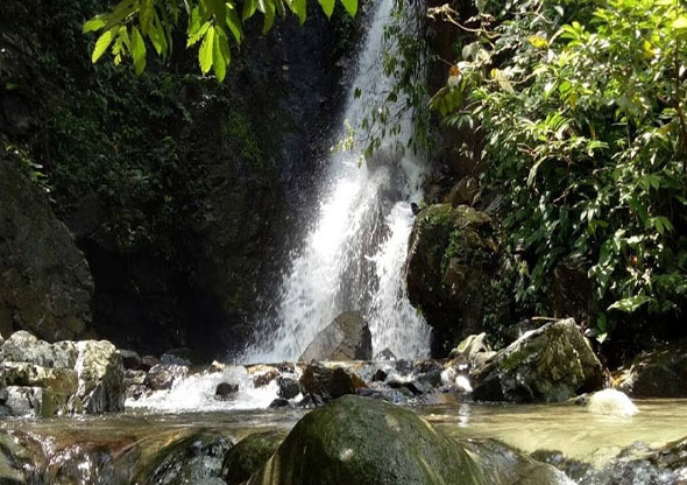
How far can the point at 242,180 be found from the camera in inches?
605

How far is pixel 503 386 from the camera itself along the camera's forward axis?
6.23 meters

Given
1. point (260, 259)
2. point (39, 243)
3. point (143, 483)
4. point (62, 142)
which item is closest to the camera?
point (143, 483)

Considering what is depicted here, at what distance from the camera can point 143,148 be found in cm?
1435

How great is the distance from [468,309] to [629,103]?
4.12m

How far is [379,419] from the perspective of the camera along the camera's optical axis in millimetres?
2631

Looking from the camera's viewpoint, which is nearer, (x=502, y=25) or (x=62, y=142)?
(x=502, y=25)

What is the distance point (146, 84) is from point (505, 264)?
882 cm

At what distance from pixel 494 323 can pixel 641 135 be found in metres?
2.81

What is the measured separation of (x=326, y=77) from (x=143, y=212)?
5935 mm

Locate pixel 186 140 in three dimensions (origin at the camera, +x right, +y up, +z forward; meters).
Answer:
(-3.11, 2.03, 14.98)

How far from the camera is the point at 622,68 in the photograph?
586 centimetres

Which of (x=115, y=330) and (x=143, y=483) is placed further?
(x=115, y=330)

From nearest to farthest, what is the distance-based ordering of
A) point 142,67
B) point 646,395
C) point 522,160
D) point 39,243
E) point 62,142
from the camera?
point 142,67
point 646,395
point 522,160
point 39,243
point 62,142

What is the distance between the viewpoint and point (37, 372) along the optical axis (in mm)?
6712

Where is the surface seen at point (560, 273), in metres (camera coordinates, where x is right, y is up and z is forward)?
(2.17, -0.31, 7.33)

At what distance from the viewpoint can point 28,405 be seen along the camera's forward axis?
6.27 meters

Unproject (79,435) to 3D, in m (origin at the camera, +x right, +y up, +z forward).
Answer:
(-1.68, -1.23, 4.84)

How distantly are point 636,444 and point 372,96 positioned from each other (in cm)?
1271

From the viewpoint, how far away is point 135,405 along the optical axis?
7.53 m

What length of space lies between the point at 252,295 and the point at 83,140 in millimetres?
4241

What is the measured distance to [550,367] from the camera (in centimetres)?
612

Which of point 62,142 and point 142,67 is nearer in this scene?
point 142,67
